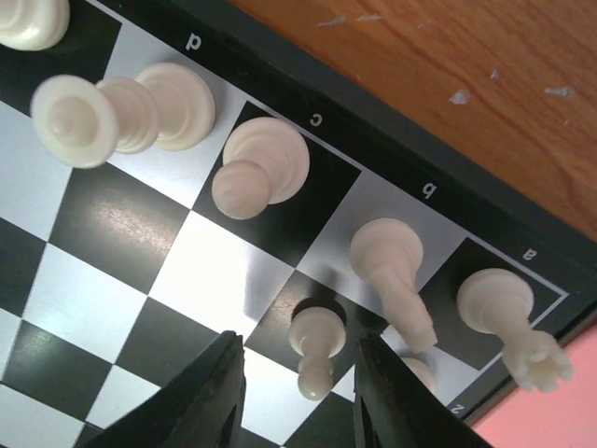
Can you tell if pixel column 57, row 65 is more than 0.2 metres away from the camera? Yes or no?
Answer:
No.
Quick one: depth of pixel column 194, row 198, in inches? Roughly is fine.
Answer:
4 inches.
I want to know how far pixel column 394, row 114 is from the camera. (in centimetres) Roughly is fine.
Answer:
8 centimetres.
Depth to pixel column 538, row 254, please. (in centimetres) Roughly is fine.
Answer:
9 centimetres.
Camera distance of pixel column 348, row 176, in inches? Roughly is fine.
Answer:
3 inches.
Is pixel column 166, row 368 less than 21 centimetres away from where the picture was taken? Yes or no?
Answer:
Yes.
